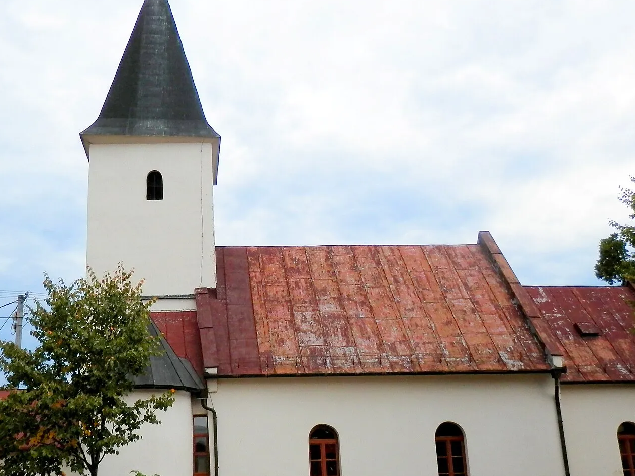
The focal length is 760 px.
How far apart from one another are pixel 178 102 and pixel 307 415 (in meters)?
10.7

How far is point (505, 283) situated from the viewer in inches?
912

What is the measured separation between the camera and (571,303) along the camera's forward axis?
24.0 m

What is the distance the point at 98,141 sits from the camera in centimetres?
2269

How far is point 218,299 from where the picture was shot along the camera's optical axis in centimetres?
2123

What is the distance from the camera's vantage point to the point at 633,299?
954 inches

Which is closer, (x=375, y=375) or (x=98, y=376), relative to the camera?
(x=98, y=376)

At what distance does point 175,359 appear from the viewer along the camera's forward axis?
59.8ft

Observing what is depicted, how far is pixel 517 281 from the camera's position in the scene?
23.0m

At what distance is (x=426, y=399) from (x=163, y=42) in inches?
550

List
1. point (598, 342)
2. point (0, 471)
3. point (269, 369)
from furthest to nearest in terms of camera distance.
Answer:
point (598, 342)
point (269, 369)
point (0, 471)

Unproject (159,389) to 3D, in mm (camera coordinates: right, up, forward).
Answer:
(-3565, -3419, 16952)

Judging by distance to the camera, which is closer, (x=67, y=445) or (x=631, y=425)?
(x=67, y=445)

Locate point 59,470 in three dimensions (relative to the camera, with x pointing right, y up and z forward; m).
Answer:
(-4.63, -4.17, 13.35)

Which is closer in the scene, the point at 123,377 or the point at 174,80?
the point at 123,377

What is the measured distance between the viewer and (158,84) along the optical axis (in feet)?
78.5

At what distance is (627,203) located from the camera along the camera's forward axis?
17.3 meters

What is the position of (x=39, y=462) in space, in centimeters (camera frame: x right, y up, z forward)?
(-484, -392, 1298)

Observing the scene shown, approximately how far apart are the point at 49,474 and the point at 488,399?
11.3 meters

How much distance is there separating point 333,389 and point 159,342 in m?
5.18

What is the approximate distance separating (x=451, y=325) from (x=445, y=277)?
2.45 metres

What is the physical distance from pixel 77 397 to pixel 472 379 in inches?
428

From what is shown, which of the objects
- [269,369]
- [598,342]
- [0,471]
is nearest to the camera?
[0,471]
